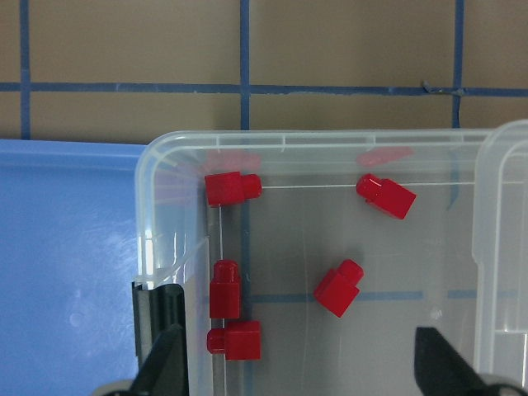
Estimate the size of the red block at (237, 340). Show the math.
Physical size ≈ 5.5 cm
Endpoints: (207, 340), (260, 340)
Apparent size = 260 - 207 = 53 px
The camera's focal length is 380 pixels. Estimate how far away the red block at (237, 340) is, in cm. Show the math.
Distance = focal length · physical size / apparent size = 380 · 5.5 / 53 = 39.4 cm
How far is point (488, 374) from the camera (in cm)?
27.9
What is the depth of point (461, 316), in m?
0.44
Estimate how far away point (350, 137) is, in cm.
25.5
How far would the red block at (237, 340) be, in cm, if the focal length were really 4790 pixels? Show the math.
Distance = focal length · physical size / apparent size = 4790 · 5.5 / 53 = 497.1 cm
